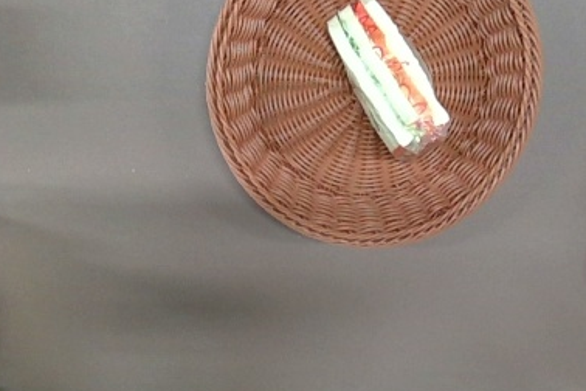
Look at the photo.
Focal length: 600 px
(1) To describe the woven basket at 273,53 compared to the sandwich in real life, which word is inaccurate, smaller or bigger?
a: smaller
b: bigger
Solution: a: smaller
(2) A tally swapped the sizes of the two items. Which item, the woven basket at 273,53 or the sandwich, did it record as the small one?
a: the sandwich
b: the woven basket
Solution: b: the woven basket
